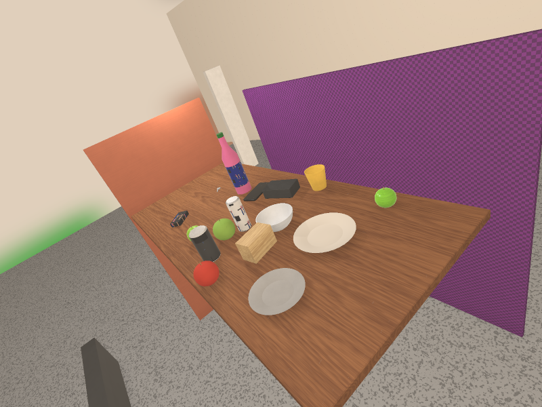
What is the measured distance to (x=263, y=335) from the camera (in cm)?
69.8

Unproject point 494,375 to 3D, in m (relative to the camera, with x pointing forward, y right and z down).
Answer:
(1.255, 0.952, 0.730)

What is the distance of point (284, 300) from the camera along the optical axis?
762 millimetres

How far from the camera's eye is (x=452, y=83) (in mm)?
995

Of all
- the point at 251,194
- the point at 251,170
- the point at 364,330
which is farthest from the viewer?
the point at 251,170

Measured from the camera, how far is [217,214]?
4.377ft

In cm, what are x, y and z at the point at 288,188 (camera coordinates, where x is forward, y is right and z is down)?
(120.7, 7.3, -6.0)

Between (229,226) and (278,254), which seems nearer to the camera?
(278,254)

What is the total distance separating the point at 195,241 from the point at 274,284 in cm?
32.0

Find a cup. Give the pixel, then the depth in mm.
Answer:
[317, 178], 1161 mm

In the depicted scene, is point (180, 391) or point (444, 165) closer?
point (444, 165)

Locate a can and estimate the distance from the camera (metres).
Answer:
(204,243), 0.987 metres

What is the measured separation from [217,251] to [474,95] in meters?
1.00

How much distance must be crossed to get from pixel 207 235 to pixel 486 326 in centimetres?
141.9

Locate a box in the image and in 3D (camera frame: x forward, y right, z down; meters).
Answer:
[179, 219], at (1.379, -0.429, 0.074)

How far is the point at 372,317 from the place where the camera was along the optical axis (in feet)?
2.10

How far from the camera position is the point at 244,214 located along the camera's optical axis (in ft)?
3.62

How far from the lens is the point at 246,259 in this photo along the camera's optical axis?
0.96 metres

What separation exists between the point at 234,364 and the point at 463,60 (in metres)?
1.80

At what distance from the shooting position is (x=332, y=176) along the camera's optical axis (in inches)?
68.45

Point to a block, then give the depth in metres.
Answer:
(256, 242), 0.930 metres
